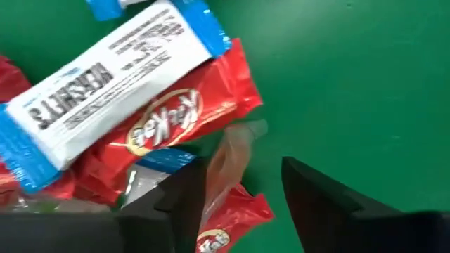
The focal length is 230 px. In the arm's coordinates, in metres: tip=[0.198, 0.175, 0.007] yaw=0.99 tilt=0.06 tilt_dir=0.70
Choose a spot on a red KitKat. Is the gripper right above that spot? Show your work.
Red KitKat: pixel (169, 123)
Spot straight below the gripper: (244, 156)
Gap right in the picture ≈ -0.034 m
Gap up in the picture ≈ 0.024 m
Picture right, in the arm's axes = (cos(yaw), sin(yaw)) = (cos(0.99), sin(0.99)) = (0.549, 0.836)
Picture up, in the arm's axes = (-sin(yaw), cos(yaw)) = (-0.836, 0.549)
Move = gap right × picture right + gap up × picture up = -0.034 × (0.549, 0.836) + 0.024 × (-0.836, 0.549) = (-0.039, -0.015) m
New position = tip + move = (0.198, 0.175) + (-0.039, -0.015) = (0.159, 0.160) m
Length of the move = √((-0.039)² + (-0.015)²) = 0.042 m
Lined up (within 0.02 m)? 0.042 ≥ 0.02, so no
